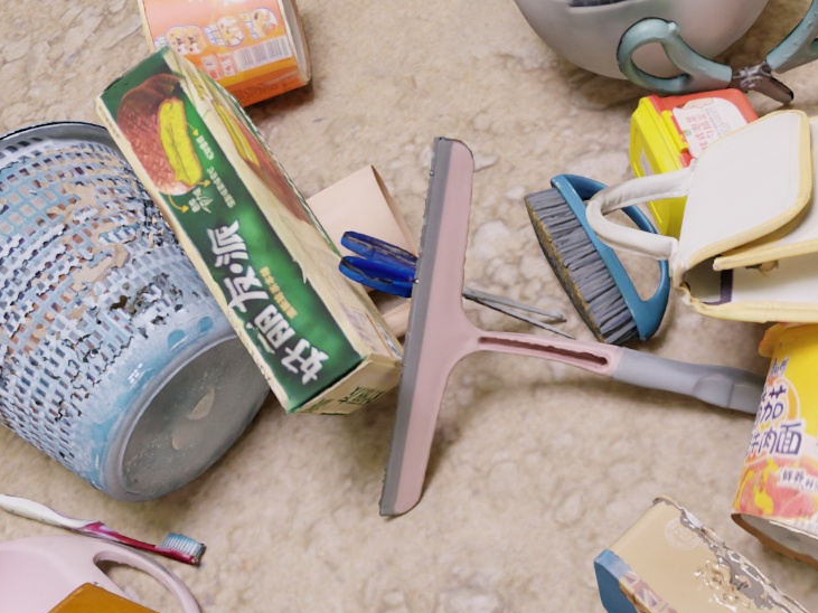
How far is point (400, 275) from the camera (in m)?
0.658
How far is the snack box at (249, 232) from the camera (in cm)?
65.3
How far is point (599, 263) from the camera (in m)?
0.665
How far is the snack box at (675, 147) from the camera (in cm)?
69.7
